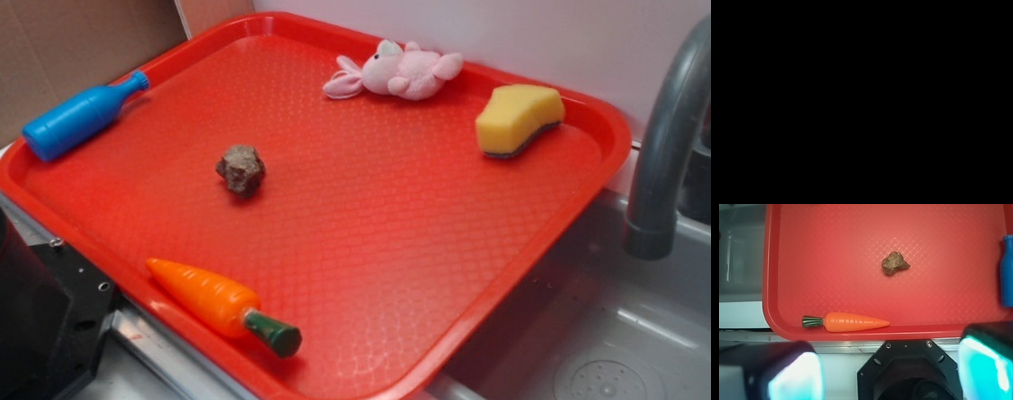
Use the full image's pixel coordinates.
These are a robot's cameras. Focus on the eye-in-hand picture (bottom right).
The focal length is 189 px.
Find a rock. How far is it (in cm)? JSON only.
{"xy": [894, 262], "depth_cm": 29.6}
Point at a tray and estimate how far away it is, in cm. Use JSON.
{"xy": [959, 215], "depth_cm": 31.8}
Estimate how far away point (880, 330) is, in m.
0.28
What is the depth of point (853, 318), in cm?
27.9
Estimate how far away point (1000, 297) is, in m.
0.30
